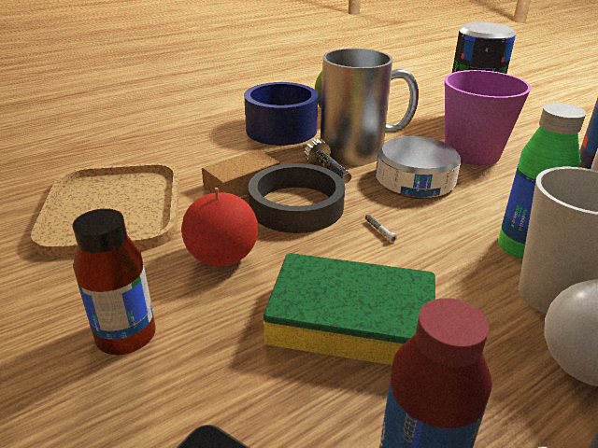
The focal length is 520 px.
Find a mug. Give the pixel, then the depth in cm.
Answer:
[360,103], 55.0 cm

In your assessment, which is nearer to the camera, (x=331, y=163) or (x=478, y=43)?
(x=331, y=163)

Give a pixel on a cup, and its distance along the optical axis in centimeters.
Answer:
(560, 235), 35.1 centimeters

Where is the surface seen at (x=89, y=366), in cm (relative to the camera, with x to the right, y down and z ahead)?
(-13.9, 9.5, 34.7)

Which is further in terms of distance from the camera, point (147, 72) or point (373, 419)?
point (147, 72)

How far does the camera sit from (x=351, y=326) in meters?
0.340

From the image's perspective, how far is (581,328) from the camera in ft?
1.013

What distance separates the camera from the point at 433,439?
24.1cm

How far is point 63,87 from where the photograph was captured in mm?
802

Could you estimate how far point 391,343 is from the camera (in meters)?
0.337

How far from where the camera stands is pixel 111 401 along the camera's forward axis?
0.324 meters

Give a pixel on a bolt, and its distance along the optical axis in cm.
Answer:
(381, 229), 47.3 cm

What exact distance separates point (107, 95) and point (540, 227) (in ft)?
2.096

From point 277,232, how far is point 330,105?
0.171 m

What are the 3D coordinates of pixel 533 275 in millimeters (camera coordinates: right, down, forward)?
(173, 38, 385)

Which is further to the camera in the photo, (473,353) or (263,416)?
(263,416)

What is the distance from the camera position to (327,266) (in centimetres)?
39.2

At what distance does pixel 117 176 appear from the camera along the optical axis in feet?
1.833

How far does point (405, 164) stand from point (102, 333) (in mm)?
320

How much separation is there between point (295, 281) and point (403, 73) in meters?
0.308
